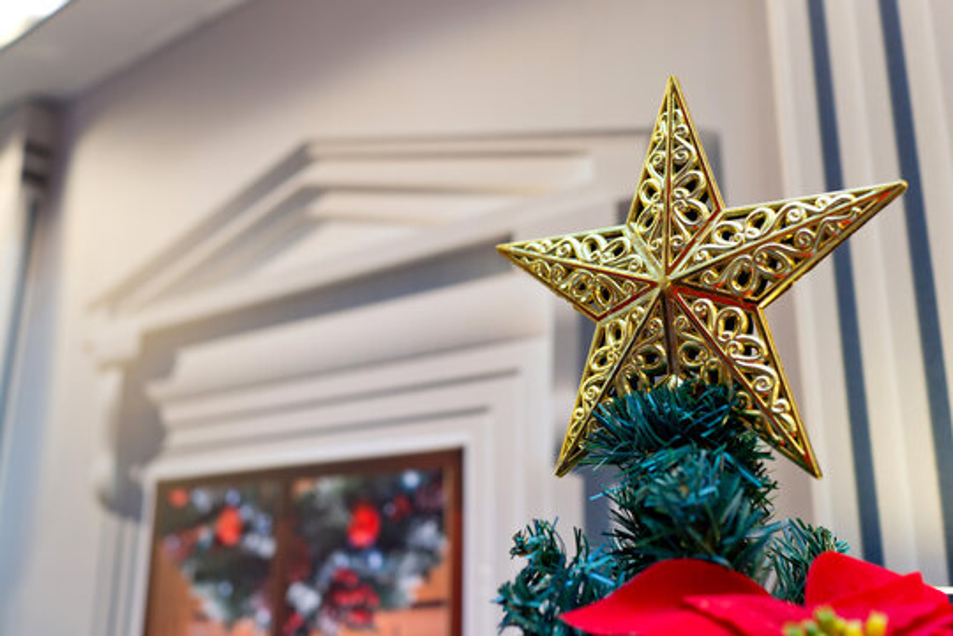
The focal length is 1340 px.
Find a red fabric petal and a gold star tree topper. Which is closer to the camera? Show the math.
Red fabric petal: pixel (842, 578), depth ~ 55.1 cm
Gold star tree topper: pixel (692, 283), depth ~ 61.4 cm
Depths: 55.1 < 61.4
Answer: red fabric petal
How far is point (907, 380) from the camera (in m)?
0.791
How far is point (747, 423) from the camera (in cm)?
59.2
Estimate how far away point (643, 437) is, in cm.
57.3
